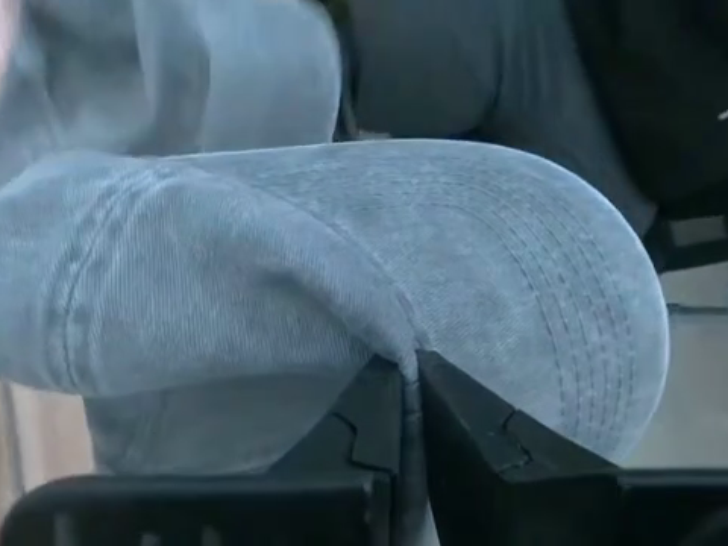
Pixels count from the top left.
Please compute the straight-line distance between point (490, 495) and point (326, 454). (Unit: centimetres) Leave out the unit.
2.1
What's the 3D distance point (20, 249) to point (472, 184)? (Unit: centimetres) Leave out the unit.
11.3
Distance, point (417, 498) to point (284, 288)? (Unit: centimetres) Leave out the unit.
5.2
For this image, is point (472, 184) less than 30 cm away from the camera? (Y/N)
Y
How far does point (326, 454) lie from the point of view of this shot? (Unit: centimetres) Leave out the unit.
6.2
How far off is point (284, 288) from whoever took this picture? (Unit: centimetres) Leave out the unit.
11.1
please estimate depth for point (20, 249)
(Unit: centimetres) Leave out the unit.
11.7
